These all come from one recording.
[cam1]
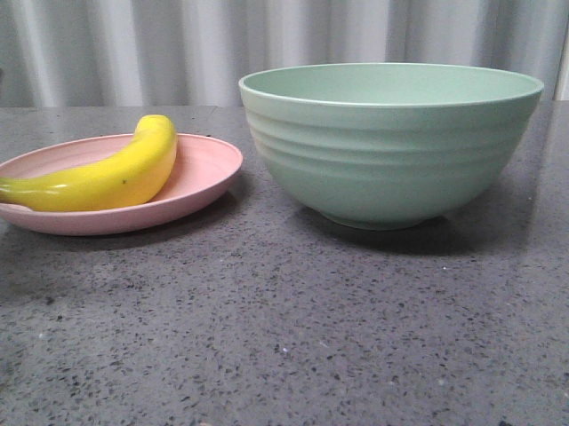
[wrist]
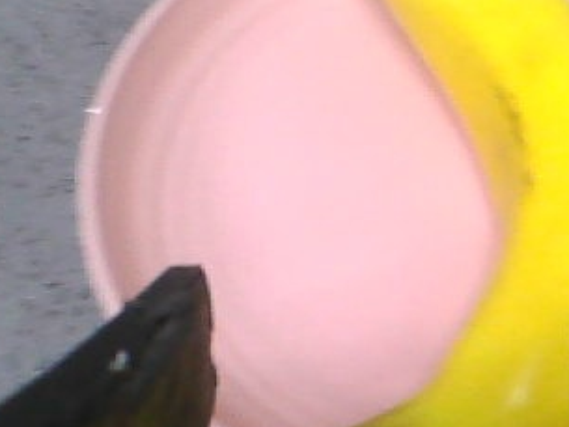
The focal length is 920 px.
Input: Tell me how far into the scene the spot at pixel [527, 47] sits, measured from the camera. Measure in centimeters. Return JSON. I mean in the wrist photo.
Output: {"result_cm": 22.0}
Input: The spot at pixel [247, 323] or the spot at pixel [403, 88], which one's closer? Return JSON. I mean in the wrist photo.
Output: {"result": "spot at pixel [247, 323]"}
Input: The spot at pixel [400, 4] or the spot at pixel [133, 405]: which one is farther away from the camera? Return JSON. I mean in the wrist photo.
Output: {"result": "spot at pixel [400, 4]"}
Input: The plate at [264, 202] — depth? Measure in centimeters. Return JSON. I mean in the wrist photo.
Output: {"result_cm": 25.6}
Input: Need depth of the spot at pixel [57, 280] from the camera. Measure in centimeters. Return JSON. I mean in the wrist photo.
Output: {"result_cm": 25.1}
